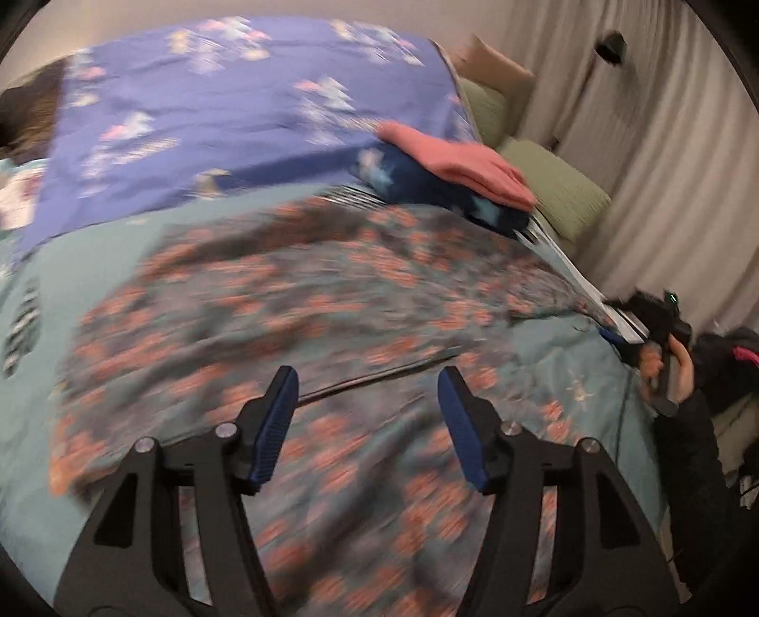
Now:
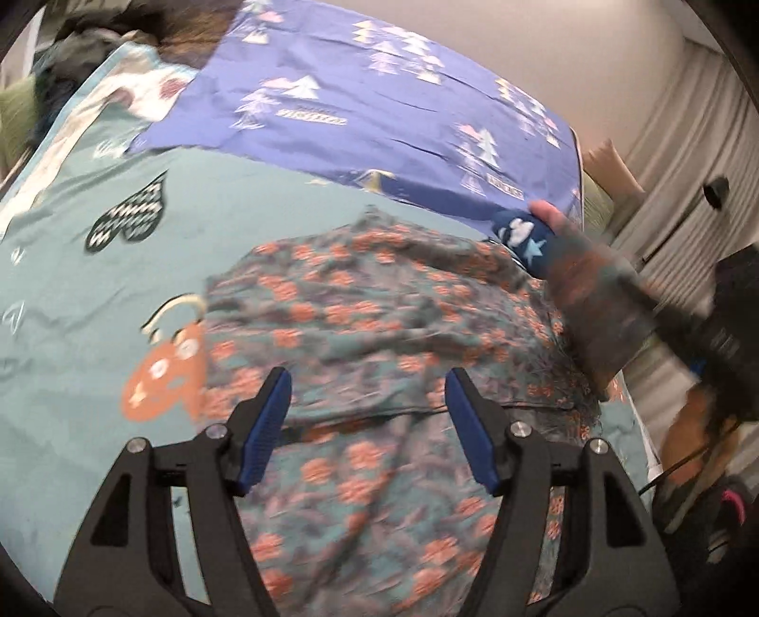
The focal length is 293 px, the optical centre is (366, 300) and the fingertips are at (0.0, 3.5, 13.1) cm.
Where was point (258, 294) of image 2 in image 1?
[80, 365]
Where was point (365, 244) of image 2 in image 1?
[158, 271]
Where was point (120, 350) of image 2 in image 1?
[40, 447]
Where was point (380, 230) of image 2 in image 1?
[174, 248]
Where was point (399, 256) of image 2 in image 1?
[198, 265]
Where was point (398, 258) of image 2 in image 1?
[197, 268]
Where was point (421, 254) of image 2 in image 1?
[218, 251]
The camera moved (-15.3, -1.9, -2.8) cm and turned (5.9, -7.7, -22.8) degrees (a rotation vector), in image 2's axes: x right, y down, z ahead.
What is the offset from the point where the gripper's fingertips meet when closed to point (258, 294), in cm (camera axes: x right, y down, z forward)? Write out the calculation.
Same point in image 1: (80, 365)
Lens distortion: too large to triangulate
Estimated depth ~ 23.2 cm
Right of the camera ~ -9.0 cm
Down from the camera ~ -0.5 cm
From the fingertips = (right, down, depth) - fingertips = (-9.0, -0.5, 23.2) - (0.0, 3.5, 13.1) = (-9.0, -4.0, 10.1) cm
Between the fingers? no
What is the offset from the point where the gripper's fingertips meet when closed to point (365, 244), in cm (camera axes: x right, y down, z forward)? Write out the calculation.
Same point in image 1: (158, 271)
Lens distortion: too large to triangulate
Estimated depth ~ 29.9 cm
Right of the camera ~ -0.2 cm
Down from the camera ~ -5.9 cm
From the fingertips = (right, down, depth) - fingertips = (-0.2, -5.9, 29.9) - (0.0, 3.5, 13.1) = (-0.2, -9.4, 16.8) cm
Between the fingers? no
